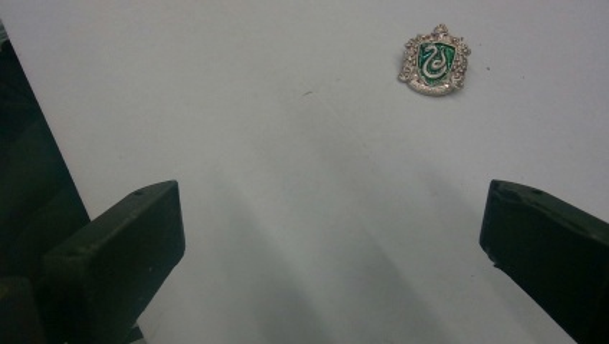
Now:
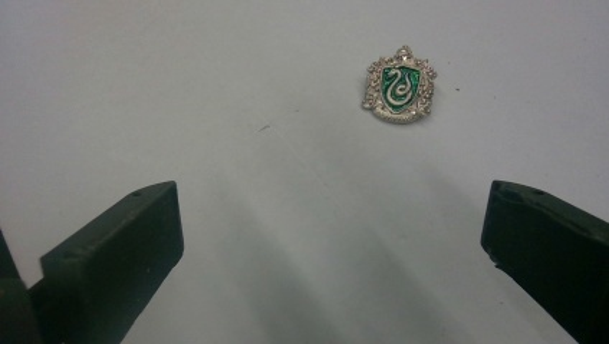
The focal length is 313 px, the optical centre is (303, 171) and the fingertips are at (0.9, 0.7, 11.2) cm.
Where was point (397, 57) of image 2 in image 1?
[433, 34]
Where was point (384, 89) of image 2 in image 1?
[420, 63]
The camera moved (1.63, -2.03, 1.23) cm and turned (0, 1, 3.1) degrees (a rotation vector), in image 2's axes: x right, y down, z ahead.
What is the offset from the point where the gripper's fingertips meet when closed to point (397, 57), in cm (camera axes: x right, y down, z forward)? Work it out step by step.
In image 1: (433, 34)
Lens distortion: small
Without the rotation = (433, 34) rotated by (0, -1, -3.1) degrees = (419, 28)
Shift in y = 28 - 57 = -29 px
Pixels from centre = 28 - 171 = -143 px
Depth = (focal length * move down - pixels from centre * move ahead) / shift = (313 * (-2.03) - (-143) * 1.23) / (-29) = (-635.39 - (-175.89)) / (-29) = -459.5 / (-29) = 15.8 cm
Right of the camera = (x - centre x) * depth / focal length = (397 - 303) * 15.8 / 313 = 4.7 cm
Down from the camera = (y - centre y) * depth / focal length = (57 - 171) * 15.8 / 313 = -5.8 cm
From the fingertips = (right, down, depth) - fingertips = (4.7, -5.8, 15.8) - (0.9, 0.7, 11.2) = (3.8, -6.5, 4.6) cm
Between the fingers? no
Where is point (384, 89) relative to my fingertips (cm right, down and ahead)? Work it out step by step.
In image 1: (420, 63)
Lens distortion: small
Without the rotation = (420, 63) rotated by (0, -1, -3.1) degrees = (408, 58)
Shift in y = 58 - 89 = -31 px
Pixels from centre = 58 - 171 = -113 px
Depth = (focal length * move down - pixels from centre * move ahead) / shift = (313 * (-2.03) - (-113) * 1.23) / (-31) = (-635.39 - (-138.99)) / (-31) = -496.4 / (-31) = 16.0 cm
Right of the camera = (x - centre x) * depth / focal length = (384 - 303) * 16.0 / 313 = 4.1 cm
Down from the camera = (y - centre y) * depth / focal length = (89 - 171) * 16.0 / 313 = -4.2 cm
From the fingertips = (right, down, depth) - fingertips = (4.1, -4.2, 16.0) - (0.9, 0.7, 11.2) = (3.2, -4.9, 4.8) cm
Between the fingers? no
